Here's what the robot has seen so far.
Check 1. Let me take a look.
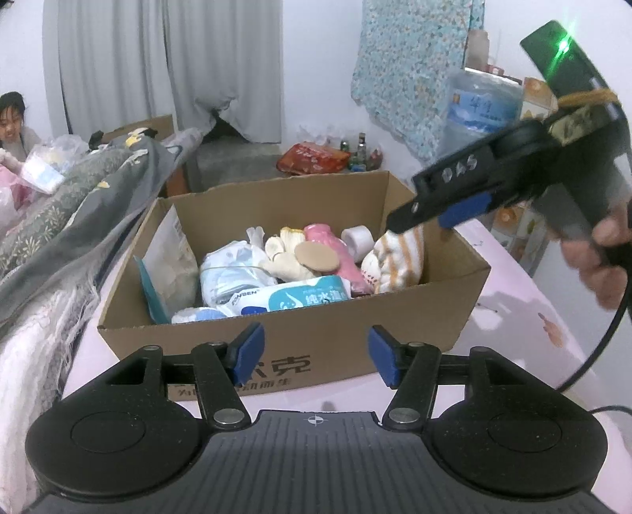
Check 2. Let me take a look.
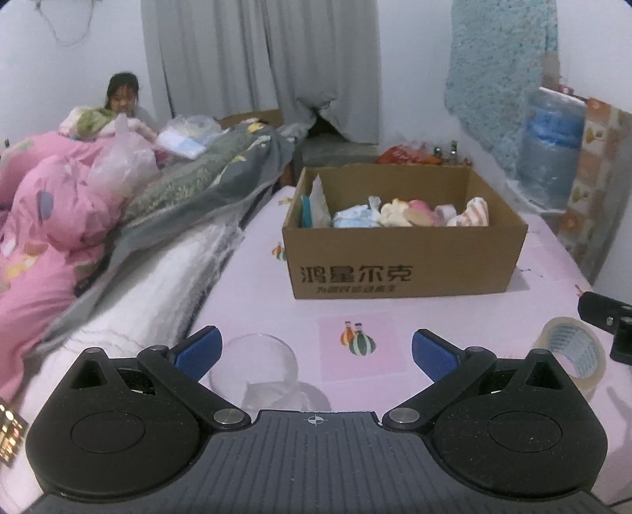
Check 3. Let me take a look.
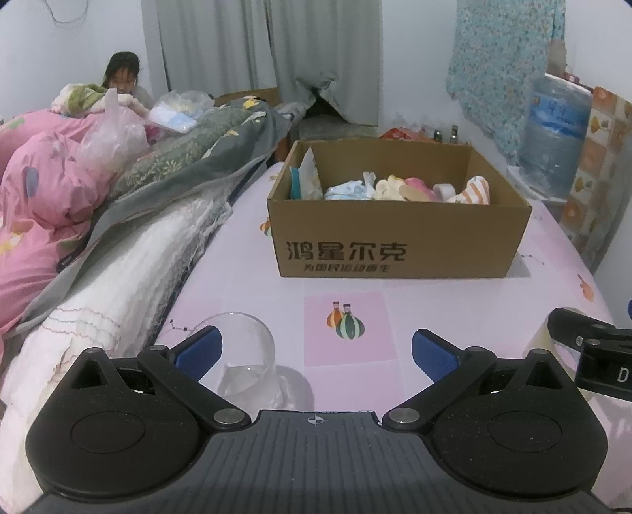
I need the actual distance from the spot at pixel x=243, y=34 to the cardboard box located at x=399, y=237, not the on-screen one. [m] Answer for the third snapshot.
Approximately 2.81m.
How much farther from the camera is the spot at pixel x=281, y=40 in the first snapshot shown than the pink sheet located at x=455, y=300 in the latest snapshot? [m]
1.47m.
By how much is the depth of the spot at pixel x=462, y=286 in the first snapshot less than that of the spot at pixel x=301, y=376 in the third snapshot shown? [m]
0.05m.
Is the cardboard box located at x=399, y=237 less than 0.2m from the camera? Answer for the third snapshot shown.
No.
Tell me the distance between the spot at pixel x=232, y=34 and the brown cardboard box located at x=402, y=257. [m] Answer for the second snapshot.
Approximately 2.88m.
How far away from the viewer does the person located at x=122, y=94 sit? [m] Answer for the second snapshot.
Approximately 1.04m.
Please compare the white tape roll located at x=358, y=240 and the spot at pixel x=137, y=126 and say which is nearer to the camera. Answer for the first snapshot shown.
The white tape roll located at x=358, y=240.
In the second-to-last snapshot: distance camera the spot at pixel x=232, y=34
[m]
Approximately 2.07m.
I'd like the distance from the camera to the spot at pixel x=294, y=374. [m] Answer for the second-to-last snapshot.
Approximately 0.22m.
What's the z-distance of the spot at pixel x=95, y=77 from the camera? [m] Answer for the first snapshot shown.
Approximately 1.69m.
